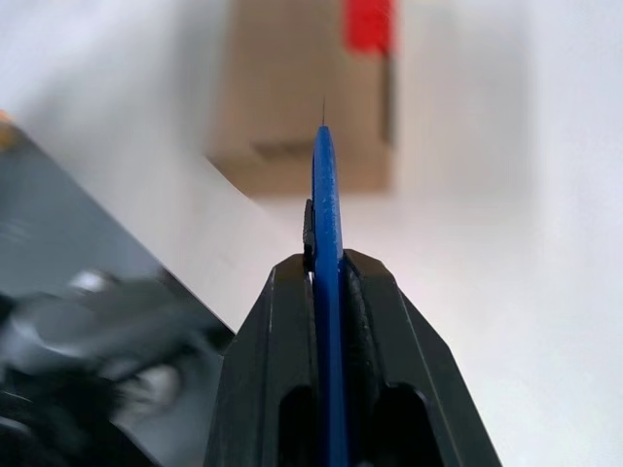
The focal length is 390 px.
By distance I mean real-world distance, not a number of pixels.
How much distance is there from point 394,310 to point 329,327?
1.2 centimetres

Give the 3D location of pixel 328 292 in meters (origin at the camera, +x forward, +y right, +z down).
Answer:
(0.076, 0.005, 0.012)

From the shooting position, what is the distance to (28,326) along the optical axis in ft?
1.225

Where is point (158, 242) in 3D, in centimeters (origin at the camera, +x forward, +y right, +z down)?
(28.9, -11.0, 0.7)

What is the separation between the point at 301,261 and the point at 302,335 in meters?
0.027

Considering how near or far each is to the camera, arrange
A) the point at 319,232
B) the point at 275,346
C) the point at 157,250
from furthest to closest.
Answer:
the point at 157,250 > the point at 319,232 > the point at 275,346

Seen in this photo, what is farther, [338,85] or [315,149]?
[338,85]

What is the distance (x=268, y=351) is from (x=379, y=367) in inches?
0.68

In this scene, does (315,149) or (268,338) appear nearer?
(268,338)

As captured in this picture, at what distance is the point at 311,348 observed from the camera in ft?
0.199

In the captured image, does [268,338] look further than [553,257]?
No

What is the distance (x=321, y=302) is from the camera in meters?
0.075

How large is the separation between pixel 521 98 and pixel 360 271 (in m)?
0.207

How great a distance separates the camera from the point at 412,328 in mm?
66

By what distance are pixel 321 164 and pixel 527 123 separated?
6.85 inches

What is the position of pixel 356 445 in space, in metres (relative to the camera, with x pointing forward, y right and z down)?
(0.061, 0.009, 0.034)

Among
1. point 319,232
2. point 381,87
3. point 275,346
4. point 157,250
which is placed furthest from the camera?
point 157,250

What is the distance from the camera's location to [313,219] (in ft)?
0.311

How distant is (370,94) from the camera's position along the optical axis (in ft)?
0.608

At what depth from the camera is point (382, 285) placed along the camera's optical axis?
0.240 feet

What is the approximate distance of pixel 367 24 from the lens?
193 mm

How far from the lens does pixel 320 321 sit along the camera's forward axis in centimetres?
7.2

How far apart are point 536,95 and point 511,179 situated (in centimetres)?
5.5
